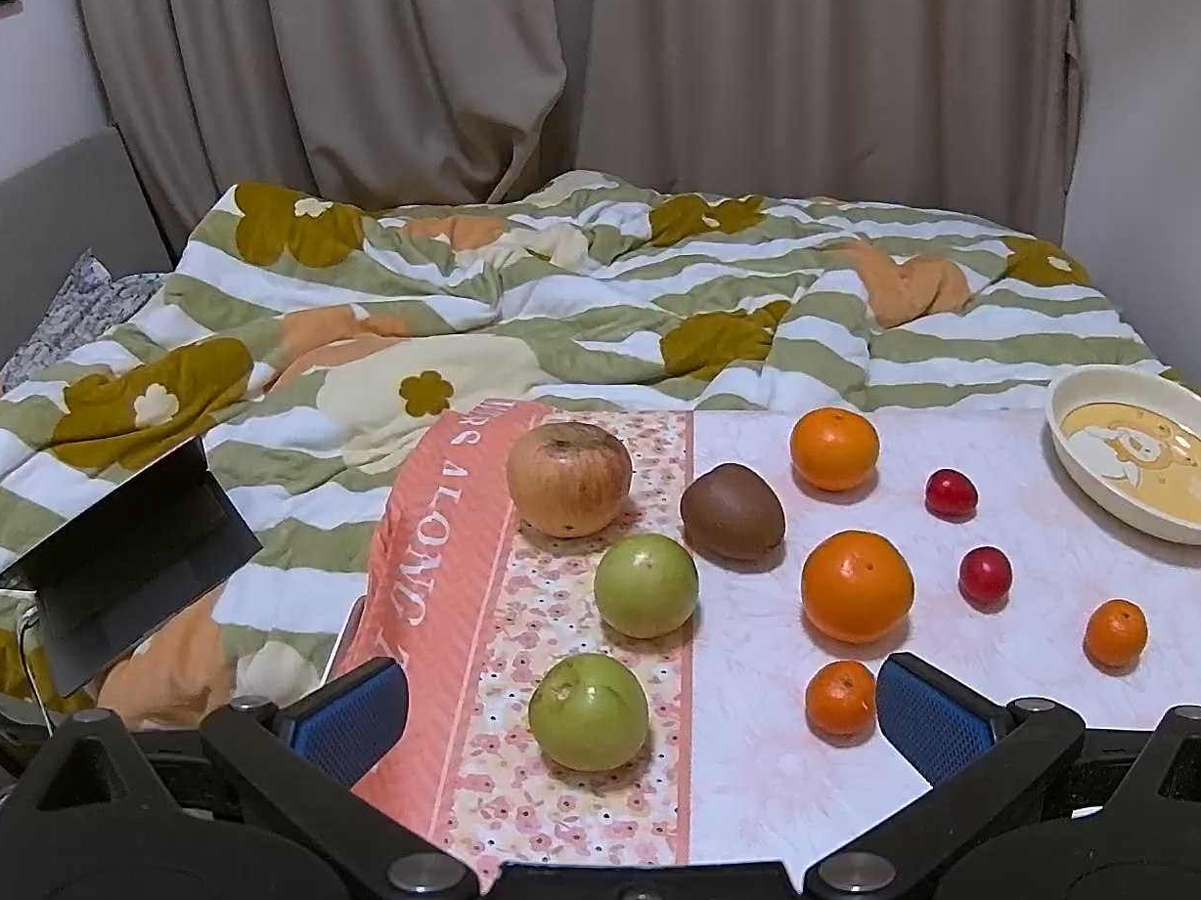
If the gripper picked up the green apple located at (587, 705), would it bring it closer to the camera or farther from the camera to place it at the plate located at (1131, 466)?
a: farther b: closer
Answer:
a: farther
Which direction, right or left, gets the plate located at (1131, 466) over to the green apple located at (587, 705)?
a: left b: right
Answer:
a: left
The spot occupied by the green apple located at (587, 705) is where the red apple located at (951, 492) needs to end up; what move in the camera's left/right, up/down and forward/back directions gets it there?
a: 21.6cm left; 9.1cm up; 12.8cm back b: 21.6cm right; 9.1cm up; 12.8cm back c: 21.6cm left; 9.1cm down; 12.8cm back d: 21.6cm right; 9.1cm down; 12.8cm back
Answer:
c: 21.6cm left; 9.1cm down; 12.8cm back
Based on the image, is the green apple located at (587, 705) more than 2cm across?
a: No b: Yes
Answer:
b: Yes
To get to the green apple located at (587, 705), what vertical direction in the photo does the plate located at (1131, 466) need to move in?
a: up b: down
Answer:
b: down
